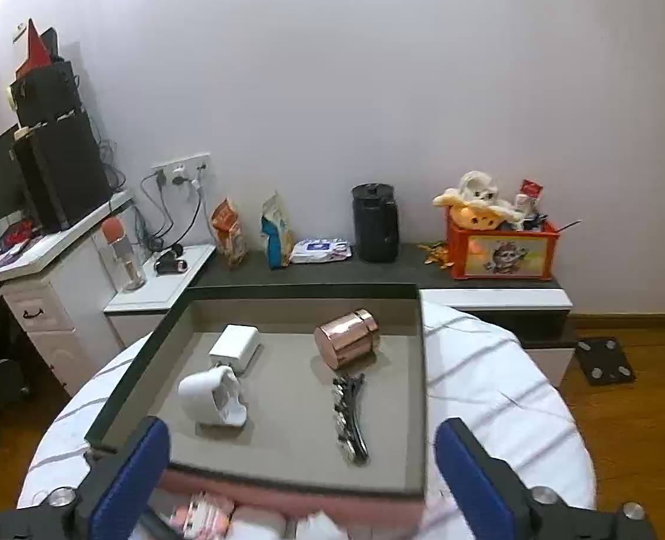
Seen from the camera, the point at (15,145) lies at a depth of 0.8 meters.
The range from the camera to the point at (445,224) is 1.2 meters.
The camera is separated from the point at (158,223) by 1.3 meters.
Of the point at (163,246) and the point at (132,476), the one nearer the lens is the point at (132,476).
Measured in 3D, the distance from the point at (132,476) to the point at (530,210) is 1.2 meters.
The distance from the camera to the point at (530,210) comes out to 1.0 meters.
